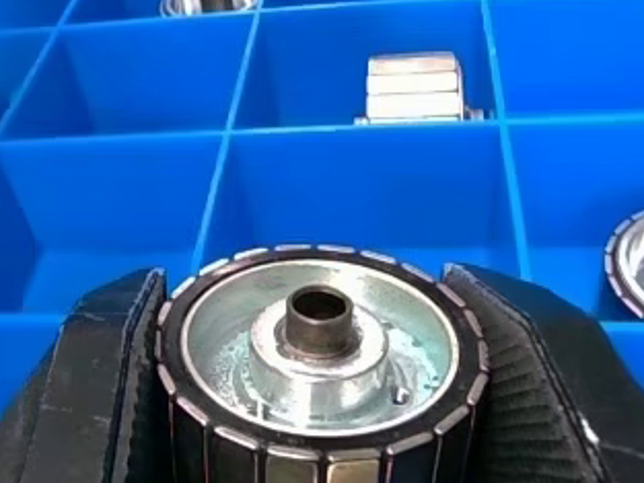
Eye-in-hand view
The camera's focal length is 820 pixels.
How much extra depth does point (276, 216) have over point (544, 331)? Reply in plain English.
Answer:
The distance from the camera to point (276, 216) exceeds that to point (544, 331) by 3.6 inches.
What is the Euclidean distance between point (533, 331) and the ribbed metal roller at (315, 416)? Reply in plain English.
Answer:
Going straight from point (533, 331) to the ribbed metal roller at (315, 416) covers 0.9 inches.
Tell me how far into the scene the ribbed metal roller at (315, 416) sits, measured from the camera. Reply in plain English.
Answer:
The distance between the lens and the ribbed metal roller at (315, 416) is 3.0 inches.
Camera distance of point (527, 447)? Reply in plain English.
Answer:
From the look of it, point (527, 447) is 3.0 inches from the camera.
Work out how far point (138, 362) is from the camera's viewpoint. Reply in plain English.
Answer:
Point (138, 362) appears at a camera distance of 3.0 inches.
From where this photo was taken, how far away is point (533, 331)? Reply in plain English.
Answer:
The image puts point (533, 331) at a depth of 3.1 inches.
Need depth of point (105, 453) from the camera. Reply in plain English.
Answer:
The image puts point (105, 453) at a depth of 2.5 inches.
